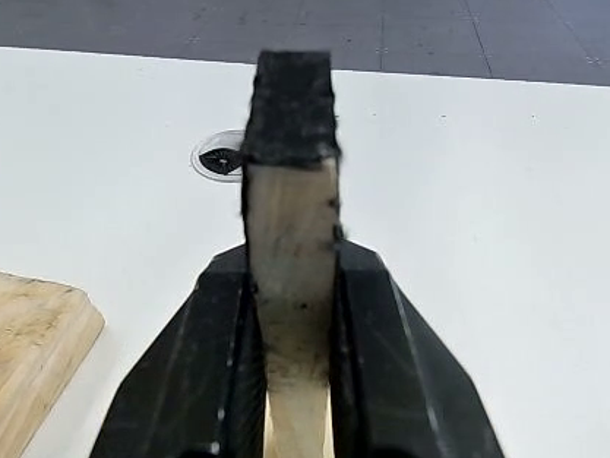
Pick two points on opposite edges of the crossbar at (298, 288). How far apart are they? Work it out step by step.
Physical size ≈ 1.3 cm
Edges: (252, 288), (332, 288)
Apparent size = 332 - 252 = 80 px
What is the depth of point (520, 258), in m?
0.220
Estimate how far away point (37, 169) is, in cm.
27.6
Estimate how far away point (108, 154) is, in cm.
28.6
